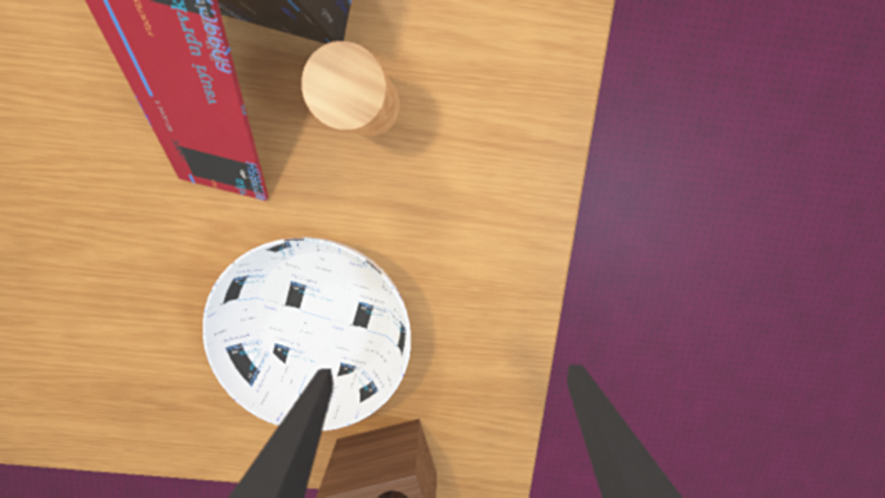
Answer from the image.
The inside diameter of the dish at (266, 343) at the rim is 5 in.
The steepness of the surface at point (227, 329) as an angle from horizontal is 68°.
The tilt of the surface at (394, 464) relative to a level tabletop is 90°.
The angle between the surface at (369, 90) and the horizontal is 0°.
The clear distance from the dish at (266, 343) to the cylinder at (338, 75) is 3 in.
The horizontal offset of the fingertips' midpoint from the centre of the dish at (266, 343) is 4 in.
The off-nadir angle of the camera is 13°.
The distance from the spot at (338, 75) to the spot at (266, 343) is 9 in.
